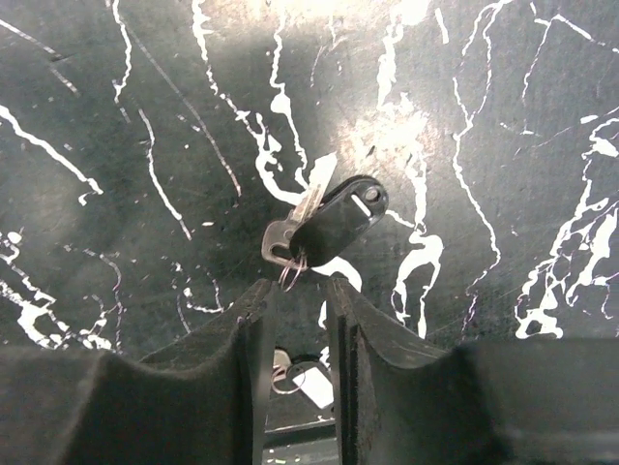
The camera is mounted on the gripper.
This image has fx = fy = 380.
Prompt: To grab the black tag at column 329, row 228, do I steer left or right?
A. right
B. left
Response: A.

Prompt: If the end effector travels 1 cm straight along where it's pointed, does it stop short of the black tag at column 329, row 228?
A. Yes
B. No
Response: A.

